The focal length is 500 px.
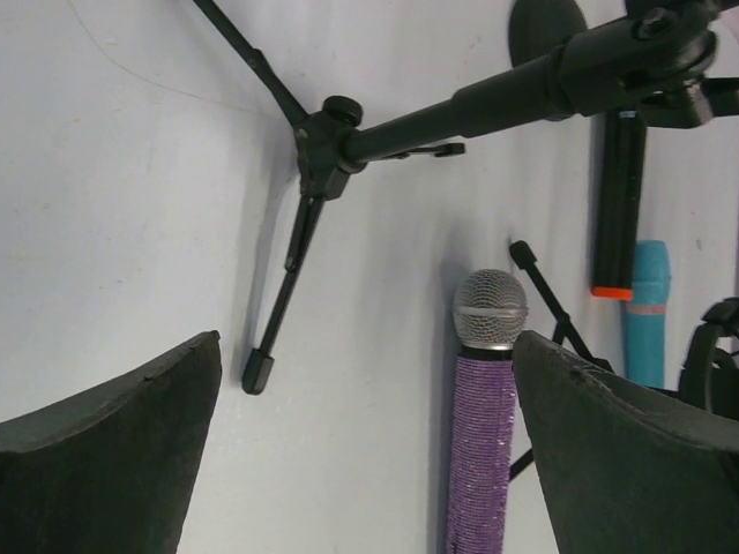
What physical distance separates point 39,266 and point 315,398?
151 millimetres

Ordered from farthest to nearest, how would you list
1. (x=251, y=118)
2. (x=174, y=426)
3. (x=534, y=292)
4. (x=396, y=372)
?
(x=534, y=292), (x=396, y=372), (x=251, y=118), (x=174, y=426)

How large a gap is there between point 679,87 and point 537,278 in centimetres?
26.2

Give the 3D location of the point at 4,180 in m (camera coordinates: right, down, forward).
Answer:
(-0.142, -0.038, 0.192)

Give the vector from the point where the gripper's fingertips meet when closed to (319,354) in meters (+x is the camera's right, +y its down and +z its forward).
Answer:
(-0.027, 0.025, 0.134)

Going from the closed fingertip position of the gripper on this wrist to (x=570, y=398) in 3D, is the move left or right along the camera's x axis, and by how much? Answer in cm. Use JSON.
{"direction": "right", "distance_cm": 4.3}

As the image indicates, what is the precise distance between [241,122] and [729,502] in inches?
9.69

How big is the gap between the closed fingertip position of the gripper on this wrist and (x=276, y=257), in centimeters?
12.9

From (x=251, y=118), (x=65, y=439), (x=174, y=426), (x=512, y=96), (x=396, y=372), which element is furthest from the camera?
(x=396, y=372)

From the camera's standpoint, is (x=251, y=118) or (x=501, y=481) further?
(x=501, y=481)

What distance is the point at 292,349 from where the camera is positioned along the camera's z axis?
0.895ft

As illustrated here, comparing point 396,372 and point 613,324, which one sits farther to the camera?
point 613,324

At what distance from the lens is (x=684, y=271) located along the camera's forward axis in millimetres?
615

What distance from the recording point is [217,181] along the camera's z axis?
245 mm

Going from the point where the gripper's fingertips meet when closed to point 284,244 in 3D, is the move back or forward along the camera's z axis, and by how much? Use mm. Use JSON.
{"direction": "forward", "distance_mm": 119}

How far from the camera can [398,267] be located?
0.320 meters

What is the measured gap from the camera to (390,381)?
0.317 meters

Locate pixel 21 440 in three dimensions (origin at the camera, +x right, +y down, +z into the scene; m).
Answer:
(-0.049, 0.023, 0.070)

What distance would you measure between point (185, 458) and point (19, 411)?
122mm

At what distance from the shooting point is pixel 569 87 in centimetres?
14.5

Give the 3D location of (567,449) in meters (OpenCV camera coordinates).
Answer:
(0.042, 0.037, 0.106)

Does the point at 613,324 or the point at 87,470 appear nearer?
the point at 87,470

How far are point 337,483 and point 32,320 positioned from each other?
18.2 cm

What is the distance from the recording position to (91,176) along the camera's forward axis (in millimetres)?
211

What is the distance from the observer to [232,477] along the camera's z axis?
251 millimetres

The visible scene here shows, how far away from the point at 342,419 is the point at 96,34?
0.751 feet

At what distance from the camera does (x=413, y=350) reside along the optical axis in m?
0.329
